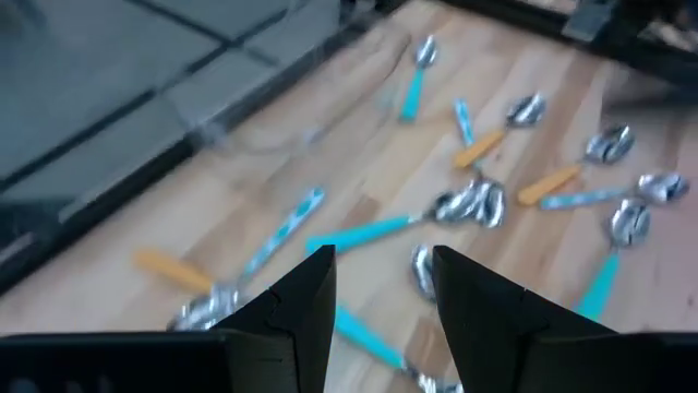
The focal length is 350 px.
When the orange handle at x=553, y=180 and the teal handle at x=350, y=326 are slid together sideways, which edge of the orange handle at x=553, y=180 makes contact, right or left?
left
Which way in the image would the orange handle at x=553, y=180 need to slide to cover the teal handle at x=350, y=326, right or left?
left
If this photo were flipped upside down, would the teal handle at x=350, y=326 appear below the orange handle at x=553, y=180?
no
